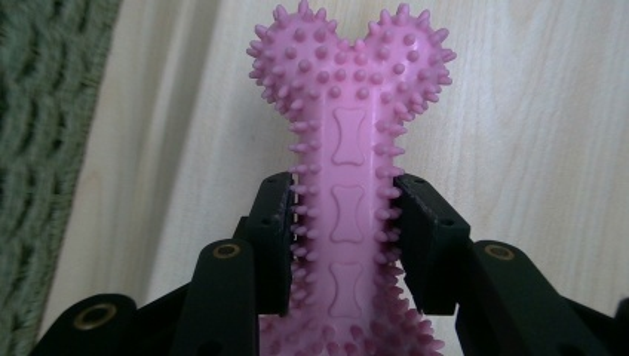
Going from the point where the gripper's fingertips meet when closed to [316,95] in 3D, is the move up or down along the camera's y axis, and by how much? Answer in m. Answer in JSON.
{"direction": "up", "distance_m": 0.027}

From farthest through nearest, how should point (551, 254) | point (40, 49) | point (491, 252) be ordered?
point (551, 254) → point (40, 49) → point (491, 252)

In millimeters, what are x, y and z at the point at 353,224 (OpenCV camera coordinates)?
(9, 11, 74)

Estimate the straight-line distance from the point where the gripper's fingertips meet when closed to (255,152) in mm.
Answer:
46

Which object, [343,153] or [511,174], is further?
[511,174]

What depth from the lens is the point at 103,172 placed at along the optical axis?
0.14 meters

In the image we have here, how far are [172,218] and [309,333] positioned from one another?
0.09 metres

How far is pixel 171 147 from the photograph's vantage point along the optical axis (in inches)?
5.45

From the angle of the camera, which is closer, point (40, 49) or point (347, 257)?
point (347, 257)

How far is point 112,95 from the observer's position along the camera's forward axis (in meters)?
0.14

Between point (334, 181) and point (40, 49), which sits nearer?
point (334, 181)

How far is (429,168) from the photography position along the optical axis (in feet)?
0.44

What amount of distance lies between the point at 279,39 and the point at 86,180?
11.5cm

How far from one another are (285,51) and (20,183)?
4.27 inches

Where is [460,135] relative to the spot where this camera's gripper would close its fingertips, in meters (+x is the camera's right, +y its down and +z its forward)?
(0.052, -0.025, 0.021)

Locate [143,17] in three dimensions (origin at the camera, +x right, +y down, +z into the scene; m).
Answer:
(-0.075, -0.071, 0.140)

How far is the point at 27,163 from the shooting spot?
0.11 metres

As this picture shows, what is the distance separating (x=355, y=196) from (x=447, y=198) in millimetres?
76

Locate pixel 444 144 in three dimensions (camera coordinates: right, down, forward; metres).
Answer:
(0.054, -0.014, 0.135)

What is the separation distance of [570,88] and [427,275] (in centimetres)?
11.9

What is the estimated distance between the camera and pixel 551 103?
0.13m

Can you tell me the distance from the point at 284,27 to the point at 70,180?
117 mm

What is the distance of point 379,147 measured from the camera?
0.07 meters

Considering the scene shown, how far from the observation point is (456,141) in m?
0.14

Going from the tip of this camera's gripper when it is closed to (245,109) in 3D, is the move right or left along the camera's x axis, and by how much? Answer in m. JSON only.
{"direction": "left", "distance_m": 0.039}

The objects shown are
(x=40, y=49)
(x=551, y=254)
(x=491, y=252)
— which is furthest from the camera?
(x=551, y=254)

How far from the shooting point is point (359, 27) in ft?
0.45
